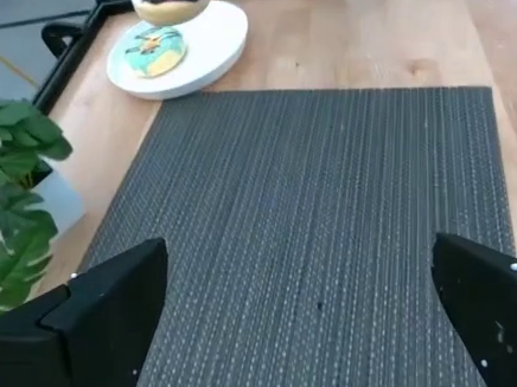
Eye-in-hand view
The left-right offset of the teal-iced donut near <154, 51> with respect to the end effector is 0.148 meters left.
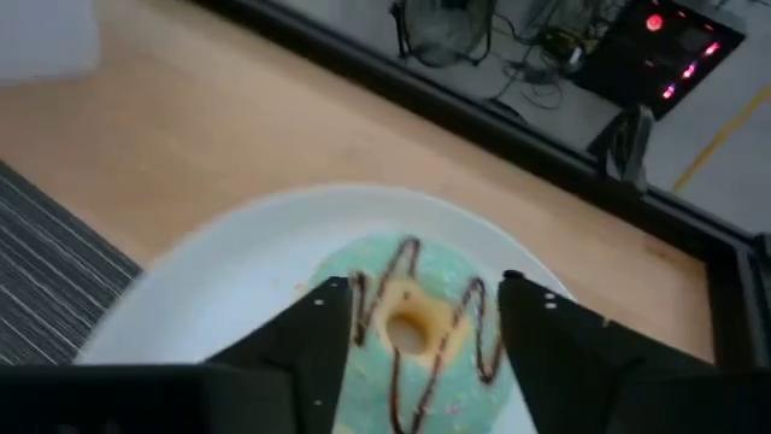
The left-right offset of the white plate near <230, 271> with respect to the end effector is 0.073 meters left.
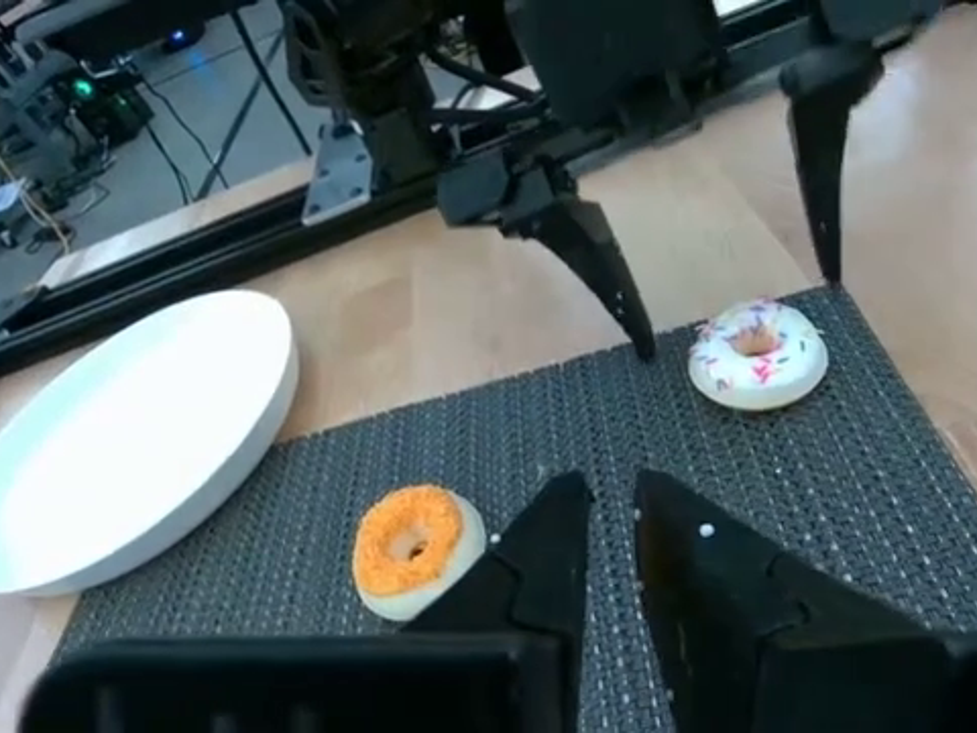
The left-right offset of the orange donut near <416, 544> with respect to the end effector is 0.055 meters left.
